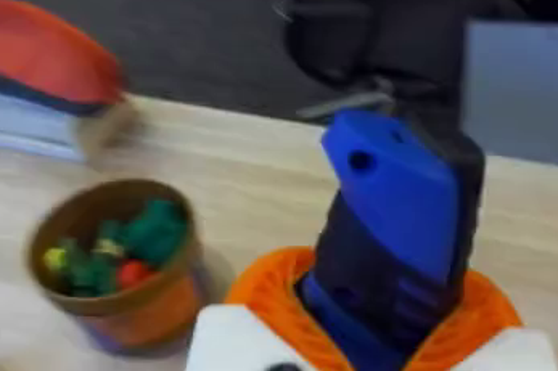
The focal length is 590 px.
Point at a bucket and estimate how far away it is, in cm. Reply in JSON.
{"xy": [137, 320], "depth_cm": 47.0}
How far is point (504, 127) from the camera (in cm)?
166.5
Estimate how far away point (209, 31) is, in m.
2.514
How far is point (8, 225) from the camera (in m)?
0.639
